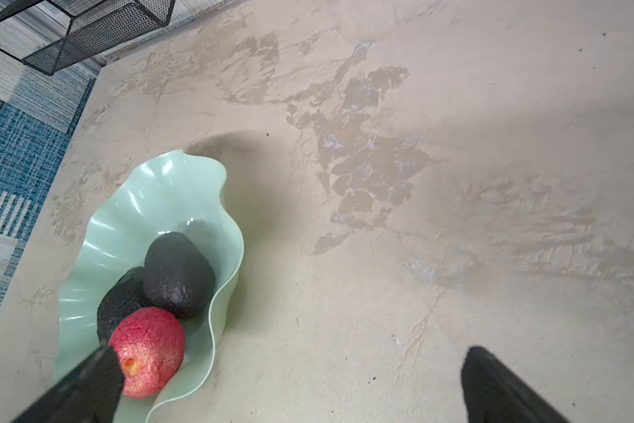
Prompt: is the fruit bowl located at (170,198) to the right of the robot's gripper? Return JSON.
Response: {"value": false}

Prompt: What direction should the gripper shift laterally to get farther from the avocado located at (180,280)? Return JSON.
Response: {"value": "right"}

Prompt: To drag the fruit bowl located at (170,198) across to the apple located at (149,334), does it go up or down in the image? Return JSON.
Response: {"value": "down"}

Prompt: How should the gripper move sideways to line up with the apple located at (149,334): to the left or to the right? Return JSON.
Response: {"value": "left"}

